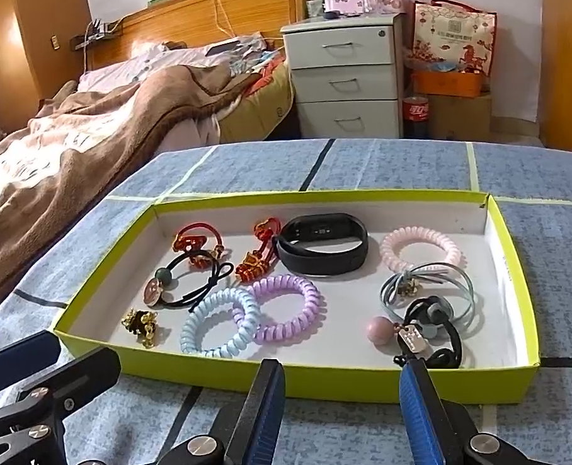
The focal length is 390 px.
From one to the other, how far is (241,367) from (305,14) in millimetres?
1735

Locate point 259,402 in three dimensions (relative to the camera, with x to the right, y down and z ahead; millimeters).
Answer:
(-8, 43, 93)

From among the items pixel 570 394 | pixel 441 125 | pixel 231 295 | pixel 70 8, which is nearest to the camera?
pixel 570 394

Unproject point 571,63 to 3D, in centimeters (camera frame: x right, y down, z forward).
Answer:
(87.4, -58.0, 90.6)

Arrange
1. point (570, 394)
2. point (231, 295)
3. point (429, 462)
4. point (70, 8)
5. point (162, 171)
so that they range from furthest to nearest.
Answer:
point (70, 8)
point (162, 171)
point (231, 295)
point (570, 394)
point (429, 462)

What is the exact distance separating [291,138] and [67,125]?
89.5 cm

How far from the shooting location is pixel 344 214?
27.9 cm

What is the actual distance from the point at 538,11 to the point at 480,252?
165.2 centimetres

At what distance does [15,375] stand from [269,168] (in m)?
0.314

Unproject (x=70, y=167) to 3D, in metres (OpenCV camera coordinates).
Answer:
(-0.451, -0.143, 0.712)

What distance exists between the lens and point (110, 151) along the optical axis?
0.802 m

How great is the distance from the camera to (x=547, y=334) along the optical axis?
0.176 metres

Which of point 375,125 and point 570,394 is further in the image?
point 375,125

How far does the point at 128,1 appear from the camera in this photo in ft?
6.156

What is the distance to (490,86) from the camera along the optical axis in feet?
4.891

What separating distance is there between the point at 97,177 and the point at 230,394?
670mm

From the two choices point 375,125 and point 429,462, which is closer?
point 429,462

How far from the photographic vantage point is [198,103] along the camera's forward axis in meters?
1.036

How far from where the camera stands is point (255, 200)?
300 millimetres

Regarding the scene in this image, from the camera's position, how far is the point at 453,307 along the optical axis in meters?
0.208

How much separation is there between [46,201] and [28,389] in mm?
689

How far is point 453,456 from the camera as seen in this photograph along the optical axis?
0.065 meters

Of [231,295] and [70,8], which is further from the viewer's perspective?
[70,8]
